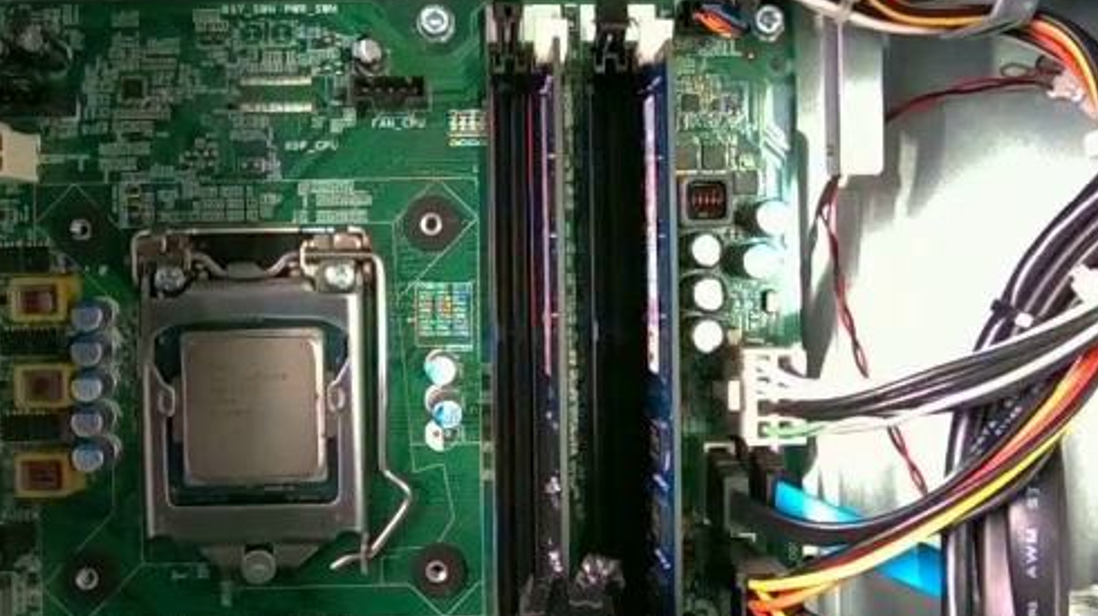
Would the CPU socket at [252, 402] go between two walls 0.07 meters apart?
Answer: Yes
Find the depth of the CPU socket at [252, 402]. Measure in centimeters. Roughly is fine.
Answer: 19 centimeters
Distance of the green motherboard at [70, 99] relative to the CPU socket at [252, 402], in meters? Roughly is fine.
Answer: 0.08 meters
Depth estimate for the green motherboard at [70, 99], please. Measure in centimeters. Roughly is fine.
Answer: 19 centimeters
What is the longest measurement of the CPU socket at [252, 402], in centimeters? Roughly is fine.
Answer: 7 centimeters
